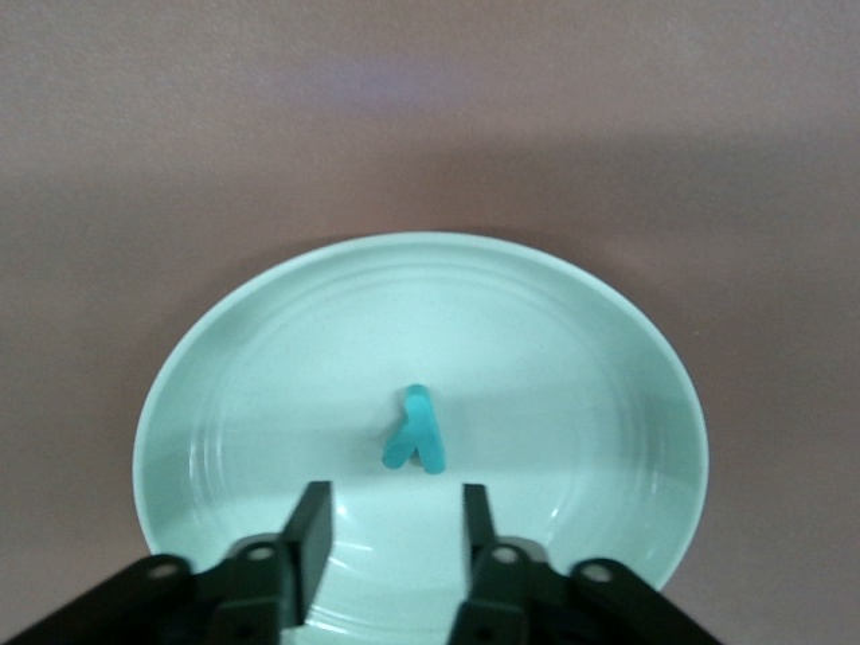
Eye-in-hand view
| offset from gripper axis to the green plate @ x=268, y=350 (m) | left 0.045, up 0.049 |
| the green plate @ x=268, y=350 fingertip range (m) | 0.069 |
